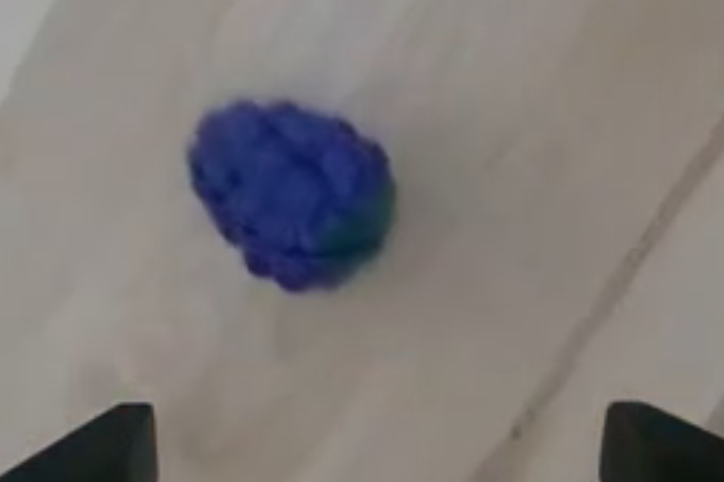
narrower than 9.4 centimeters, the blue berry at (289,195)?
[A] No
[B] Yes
B
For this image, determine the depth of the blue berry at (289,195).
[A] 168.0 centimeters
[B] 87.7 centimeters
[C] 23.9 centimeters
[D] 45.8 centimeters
C
